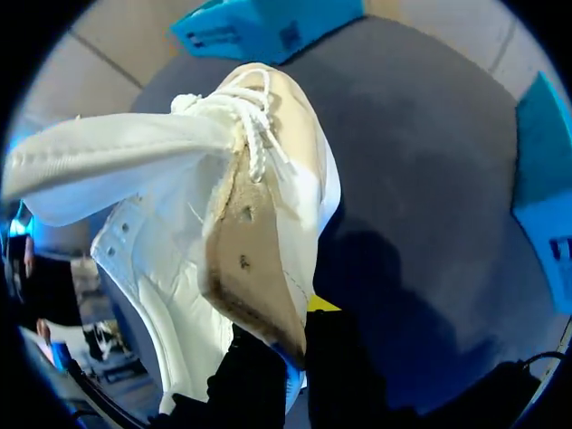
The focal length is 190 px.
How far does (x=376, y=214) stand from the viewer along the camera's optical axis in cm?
17.0

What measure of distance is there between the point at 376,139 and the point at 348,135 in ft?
0.102

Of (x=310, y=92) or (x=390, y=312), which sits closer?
(x=390, y=312)

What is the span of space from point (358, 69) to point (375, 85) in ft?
0.143

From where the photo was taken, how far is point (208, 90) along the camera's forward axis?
0.928ft

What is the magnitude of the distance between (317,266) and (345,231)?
0.044 m

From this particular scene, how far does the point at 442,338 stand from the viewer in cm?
12.0

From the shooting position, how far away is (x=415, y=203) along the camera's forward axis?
0.159 metres

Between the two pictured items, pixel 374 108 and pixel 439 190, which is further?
pixel 374 108

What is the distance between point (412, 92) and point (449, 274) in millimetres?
234

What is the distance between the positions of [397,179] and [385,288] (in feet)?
0.359

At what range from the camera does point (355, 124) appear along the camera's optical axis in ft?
0.629

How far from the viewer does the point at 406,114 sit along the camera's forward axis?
17.5 cm

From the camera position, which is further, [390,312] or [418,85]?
[418,85]

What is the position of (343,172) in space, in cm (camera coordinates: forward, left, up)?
(18.6, -5.8, 4.4)

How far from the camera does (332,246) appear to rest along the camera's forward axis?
0.579 feet

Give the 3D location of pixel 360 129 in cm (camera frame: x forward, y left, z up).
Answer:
(18.9, -8.3, 9.7)

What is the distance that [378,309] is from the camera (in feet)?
0.497

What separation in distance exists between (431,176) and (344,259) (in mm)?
130

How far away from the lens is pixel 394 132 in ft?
0.581

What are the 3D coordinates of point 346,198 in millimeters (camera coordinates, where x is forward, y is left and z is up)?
(181, -59, 16)
